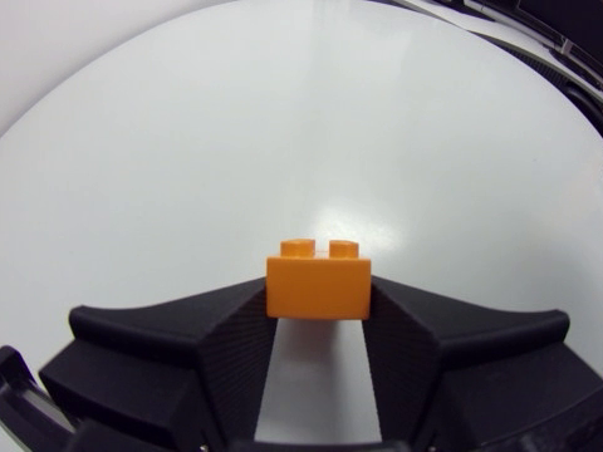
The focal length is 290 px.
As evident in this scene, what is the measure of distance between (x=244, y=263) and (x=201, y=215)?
44 millimetres

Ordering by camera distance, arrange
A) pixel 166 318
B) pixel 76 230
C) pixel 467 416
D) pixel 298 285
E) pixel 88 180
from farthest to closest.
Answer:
pixel 88 180, pixel 76 230, pixel 298 285, pixel 166 318, pixel 467 416

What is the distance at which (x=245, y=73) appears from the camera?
0.930 feet

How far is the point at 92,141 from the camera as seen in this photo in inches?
8.33

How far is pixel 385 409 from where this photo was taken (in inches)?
2.54

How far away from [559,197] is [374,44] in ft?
1.13

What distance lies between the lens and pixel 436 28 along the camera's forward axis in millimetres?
514

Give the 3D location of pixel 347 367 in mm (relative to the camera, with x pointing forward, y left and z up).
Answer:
(125, -21, -69)

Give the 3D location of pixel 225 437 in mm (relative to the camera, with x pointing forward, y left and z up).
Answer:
(49, 17, -48)

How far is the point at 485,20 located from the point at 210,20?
1.24 metres

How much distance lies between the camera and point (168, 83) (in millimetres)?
271

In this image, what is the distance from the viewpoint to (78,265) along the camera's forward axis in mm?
144

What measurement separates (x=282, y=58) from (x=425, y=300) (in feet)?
1.11

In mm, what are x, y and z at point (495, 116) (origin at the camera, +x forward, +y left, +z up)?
(274, -239, 132)

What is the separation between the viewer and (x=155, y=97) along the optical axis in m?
0.25

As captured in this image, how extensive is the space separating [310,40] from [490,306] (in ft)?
1.32

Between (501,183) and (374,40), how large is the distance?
323mm

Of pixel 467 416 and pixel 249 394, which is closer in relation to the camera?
pixel 467 416

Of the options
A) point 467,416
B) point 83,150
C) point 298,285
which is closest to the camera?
point 467,416

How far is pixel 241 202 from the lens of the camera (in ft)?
0.59

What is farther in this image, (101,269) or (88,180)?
(88,180)

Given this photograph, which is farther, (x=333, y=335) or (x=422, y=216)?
(x=422, y=216)

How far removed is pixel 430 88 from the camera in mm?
293
